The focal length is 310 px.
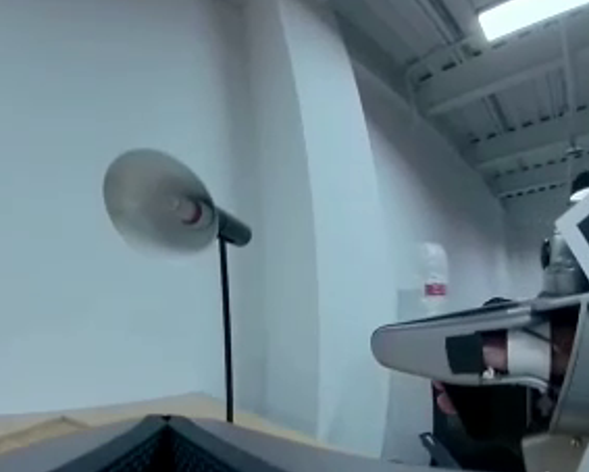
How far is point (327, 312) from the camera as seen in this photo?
1199 millimetres

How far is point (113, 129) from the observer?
0.915 m

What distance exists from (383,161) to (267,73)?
4.539 feet

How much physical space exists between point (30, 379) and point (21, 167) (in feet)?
2.103

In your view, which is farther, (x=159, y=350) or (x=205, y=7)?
(x=205, y=7)

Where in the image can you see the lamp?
[167,196]

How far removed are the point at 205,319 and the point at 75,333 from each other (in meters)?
0.468

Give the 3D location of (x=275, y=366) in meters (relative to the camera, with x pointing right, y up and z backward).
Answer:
(-0.051, -0.513, -1.207)

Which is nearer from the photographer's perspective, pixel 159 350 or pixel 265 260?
pixel 159 350

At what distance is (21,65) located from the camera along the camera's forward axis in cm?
69.0

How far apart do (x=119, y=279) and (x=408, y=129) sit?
10.049 ft

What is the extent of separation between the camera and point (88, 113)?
0.853 metres

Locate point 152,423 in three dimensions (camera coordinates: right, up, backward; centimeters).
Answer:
(-4.3, -6.4, -8.7)

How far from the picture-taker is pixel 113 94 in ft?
3.062

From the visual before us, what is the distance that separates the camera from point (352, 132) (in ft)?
5.370

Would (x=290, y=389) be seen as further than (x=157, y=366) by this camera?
Yes

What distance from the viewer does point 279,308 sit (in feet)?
4.073

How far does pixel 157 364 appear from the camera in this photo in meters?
0.913
